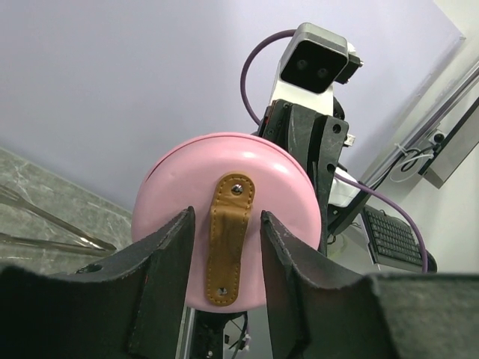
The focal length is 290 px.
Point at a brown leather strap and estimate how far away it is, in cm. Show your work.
Pixel: (228, 239)
Edge pixels: (209, 236), (243, 242)
Size in the image = √((243 - 209)² + (242 - 236)²) = 35 px
Real size ≈ 1.8 cm
Distance from the camera = focal length × real size / size in the image = 290 × 1.8 / 35 = 14.9 cm
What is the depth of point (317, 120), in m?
0.231
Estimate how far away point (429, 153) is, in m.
0.658
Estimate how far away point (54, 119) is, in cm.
74.0
